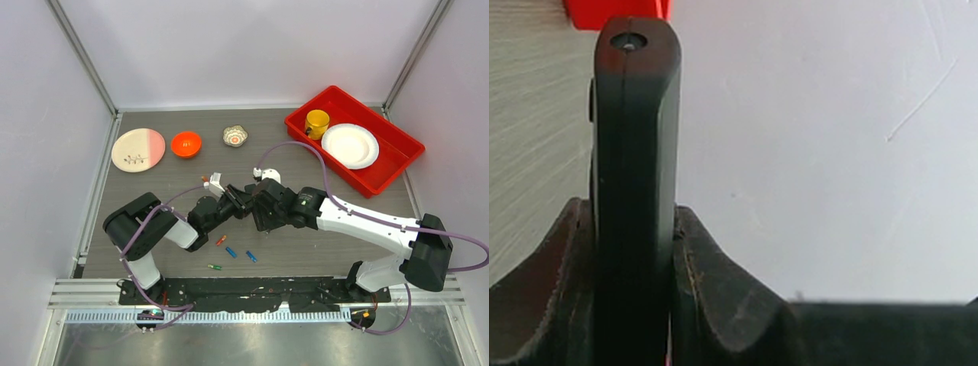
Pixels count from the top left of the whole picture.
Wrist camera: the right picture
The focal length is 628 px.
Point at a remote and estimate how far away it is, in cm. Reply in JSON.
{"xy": [638, 122], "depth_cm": 9.0}
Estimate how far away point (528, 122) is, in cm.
41.3
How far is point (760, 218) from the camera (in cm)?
73.9
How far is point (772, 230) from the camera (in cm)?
73.9
